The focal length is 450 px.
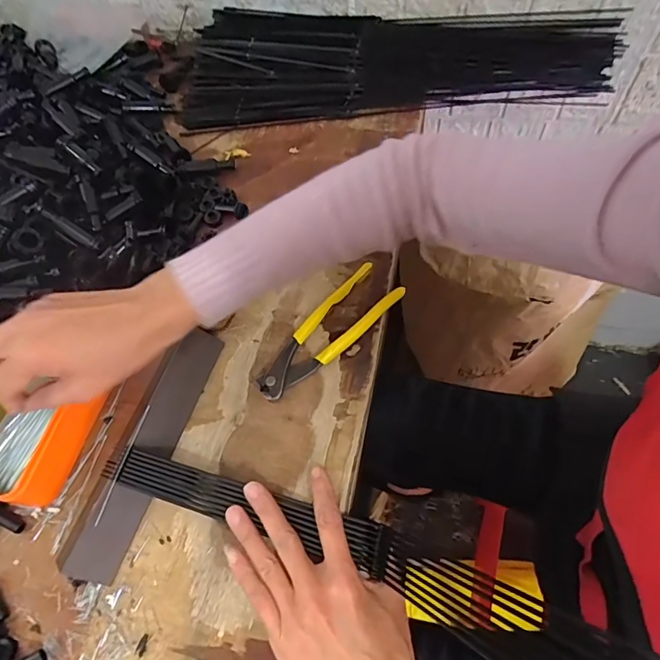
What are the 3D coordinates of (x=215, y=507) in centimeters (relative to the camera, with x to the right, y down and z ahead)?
(-9.2, 14.1, 36.2)

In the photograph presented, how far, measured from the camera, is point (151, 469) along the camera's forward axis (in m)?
0.37

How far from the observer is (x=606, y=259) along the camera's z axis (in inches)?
10.61

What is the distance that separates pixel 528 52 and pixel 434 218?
33.2 cm

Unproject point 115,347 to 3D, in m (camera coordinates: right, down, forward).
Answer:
(-0.151, 0.012, 0.320)

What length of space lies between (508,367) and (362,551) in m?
0.53

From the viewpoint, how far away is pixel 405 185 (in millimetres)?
351

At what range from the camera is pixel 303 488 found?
37.6cm

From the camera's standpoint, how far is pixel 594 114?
2.133 feet

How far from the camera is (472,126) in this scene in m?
0.69

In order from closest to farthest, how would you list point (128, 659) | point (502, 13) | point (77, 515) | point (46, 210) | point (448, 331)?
point (128, 659), point (77, 515), point (46, 210), point (502, 13), point (448, 331)

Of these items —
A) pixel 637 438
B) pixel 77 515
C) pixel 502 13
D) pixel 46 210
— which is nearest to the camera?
pixel 637 438

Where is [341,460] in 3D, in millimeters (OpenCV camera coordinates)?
(10, 110, 383)

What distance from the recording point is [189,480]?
37.2 centimetres

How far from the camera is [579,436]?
43.0 centimetres

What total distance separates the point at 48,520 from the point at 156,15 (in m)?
0.66

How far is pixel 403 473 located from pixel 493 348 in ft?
1.14

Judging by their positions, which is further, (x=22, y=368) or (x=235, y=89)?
(x=235, y=89)

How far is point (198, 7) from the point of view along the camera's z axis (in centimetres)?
61.9

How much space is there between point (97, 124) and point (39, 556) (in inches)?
19.05

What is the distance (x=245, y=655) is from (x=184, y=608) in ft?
0.19

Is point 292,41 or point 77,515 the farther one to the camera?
point 292,41

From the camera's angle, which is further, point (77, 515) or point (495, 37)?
point (495, 37)
